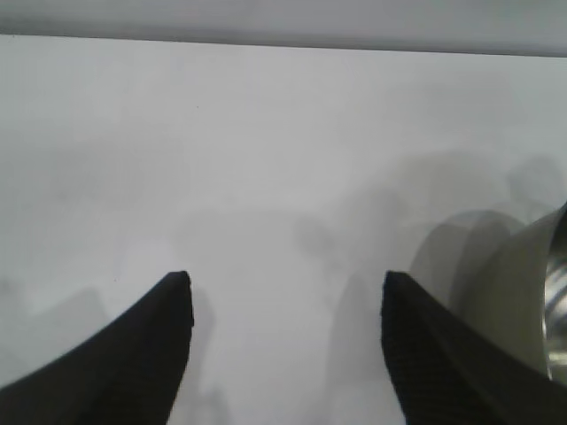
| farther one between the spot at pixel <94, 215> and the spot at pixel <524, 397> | the spot at pixel <94, 215> |
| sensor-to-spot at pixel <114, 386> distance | 72 millimetres |
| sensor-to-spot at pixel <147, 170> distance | 260 millimetres |
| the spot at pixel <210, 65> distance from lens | 310 millimetres |
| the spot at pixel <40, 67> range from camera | 251 millimetres |
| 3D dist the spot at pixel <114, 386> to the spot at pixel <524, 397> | 62 millimetres |
